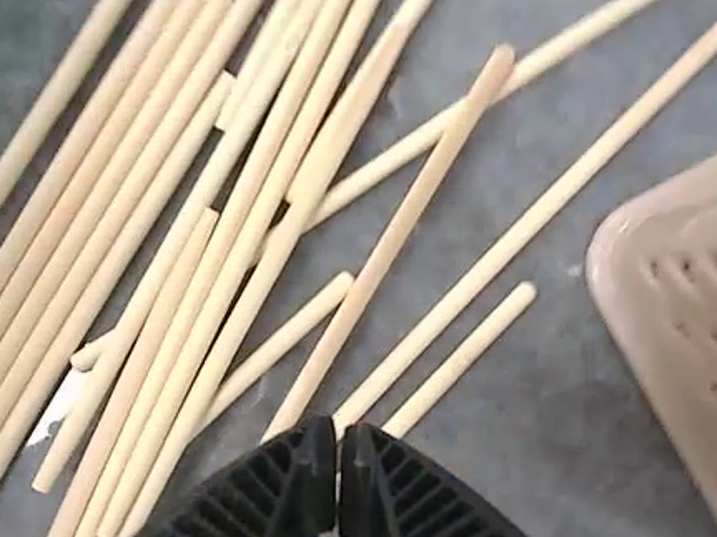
Input: Quick sanity check: the spot at pixel 98,205 more than 40 cm out from the camera? Return a boolean.
Output: false
Input: Quick sanity check: the spot at pixel 388,293 more than 10 cm out from the camera? Return a boolean.
Output: true
Input: Quick sanity check: the spot at pixel 245,336 more than 30 cm out from the camera? Return a boolean.
Output: false
